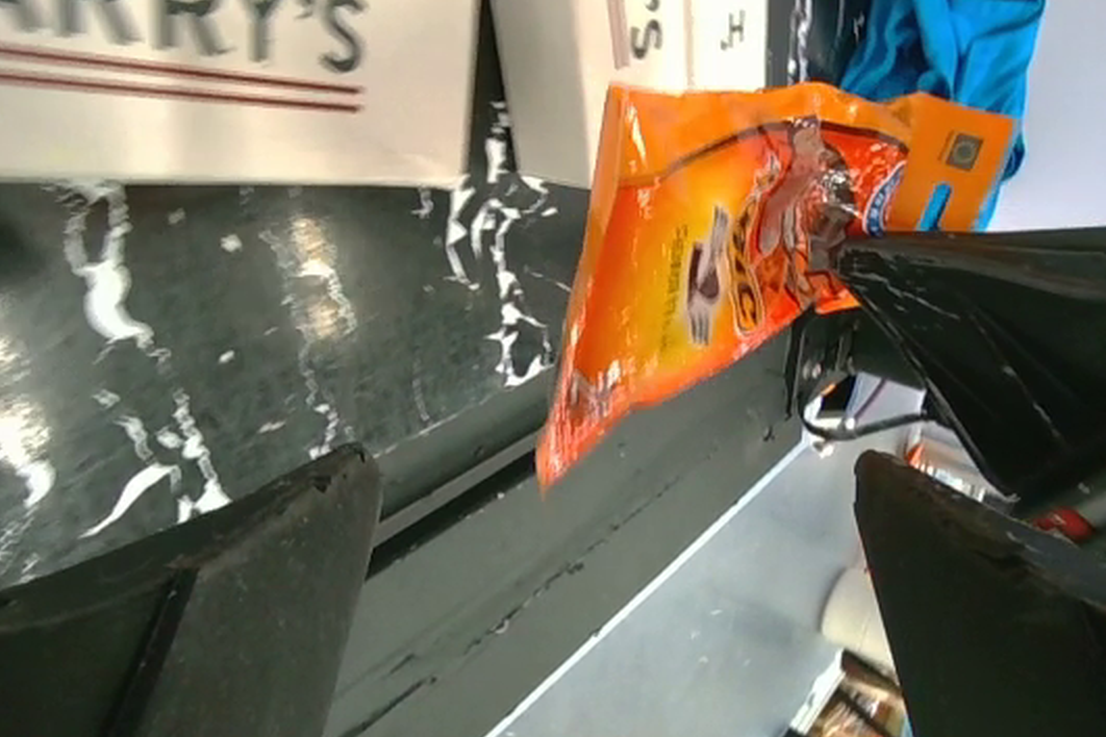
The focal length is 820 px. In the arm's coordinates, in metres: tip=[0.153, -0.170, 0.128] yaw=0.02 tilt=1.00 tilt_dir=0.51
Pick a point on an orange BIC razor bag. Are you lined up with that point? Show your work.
Orange BIC razor bag: at (727, 194)
Spot straight below the gripper: (250, 308)
Gap right in the picture ≈ 0.051 m
Gap up in the picture ≈ 0.038 m
Picture right, in the arm's axes = (cos(yaw), sin(yaw)) = (cos(0.02), sin(0.02)) = (1.000, 0.020)
Picture up, in the arm's axes = (-sin(yaw), cos(yaw)) = (-0.020, 1.000)
Move = gap right × picture right + gap up × picture up = 0.051 × (1.000, 0.020) + 0.038 × (-0.020, 1.000) = (0.050, 0.039) m
Goal = tip + move = (0.153, -0.170) + (0.050, 0.039) = (0.203, -0.131) m
Distance to move = √(0.050² + 0.039²) = 0.063 m
Lined up (within 0.02 m)? 0.063 ≥ 0.02, so no
